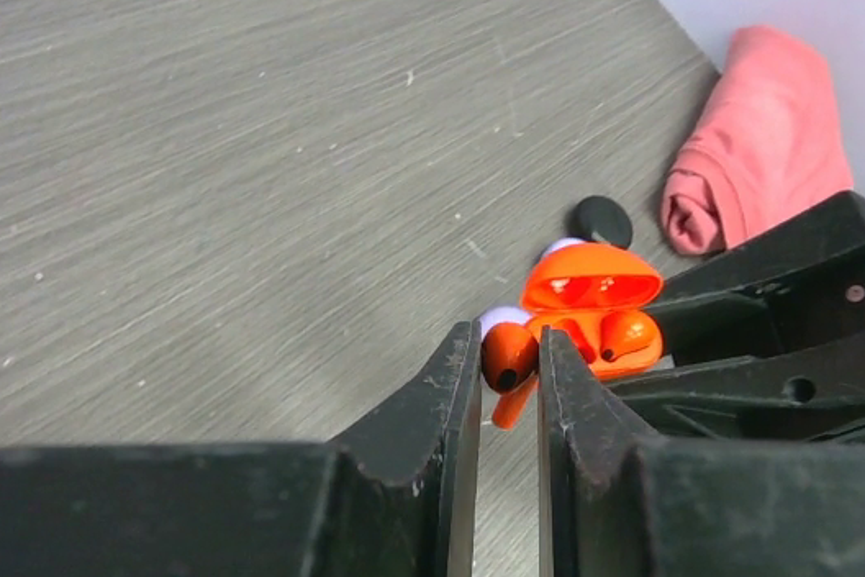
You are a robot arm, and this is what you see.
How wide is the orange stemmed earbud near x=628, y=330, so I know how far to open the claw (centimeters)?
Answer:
approx. 1.3 centimeters
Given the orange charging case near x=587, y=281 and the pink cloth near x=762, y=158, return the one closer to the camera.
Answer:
the orange charging case
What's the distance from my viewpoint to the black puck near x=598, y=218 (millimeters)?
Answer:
approx. 460 millimeters
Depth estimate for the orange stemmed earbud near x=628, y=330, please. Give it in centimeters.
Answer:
approx. 20.3 centimeters
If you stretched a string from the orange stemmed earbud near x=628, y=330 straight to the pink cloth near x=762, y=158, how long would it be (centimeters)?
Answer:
approx. 38.4 centimeters
